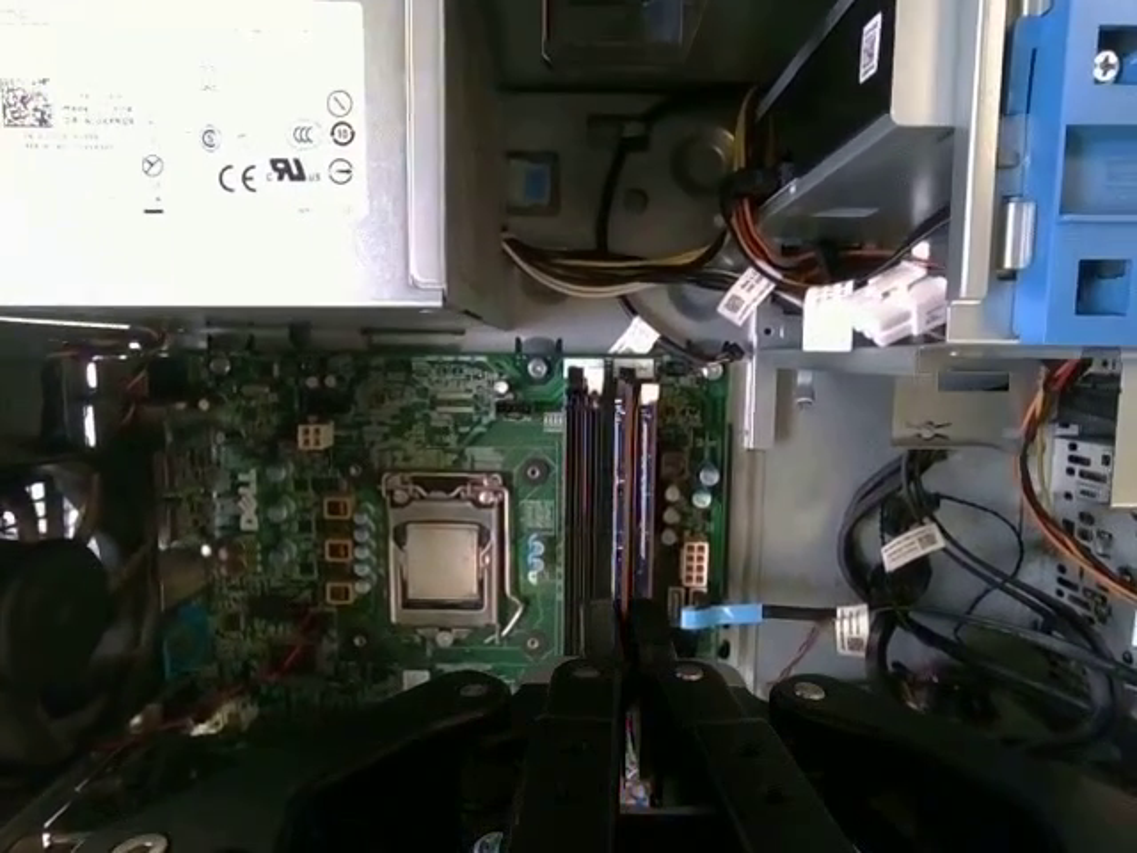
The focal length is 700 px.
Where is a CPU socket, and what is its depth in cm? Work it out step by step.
Position in the image: (448, 519)
Endpoints: (446, 473), (446, 628)
Apparent size = 628 - 473 = 155 px
True size ~ 6.6 cm
Distance = focal length * true size / apparent size = 700 * 6.6 / 155 = 29.8 cm
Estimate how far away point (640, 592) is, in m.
0.289
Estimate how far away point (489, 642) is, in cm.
30.3
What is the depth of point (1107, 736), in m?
0.254
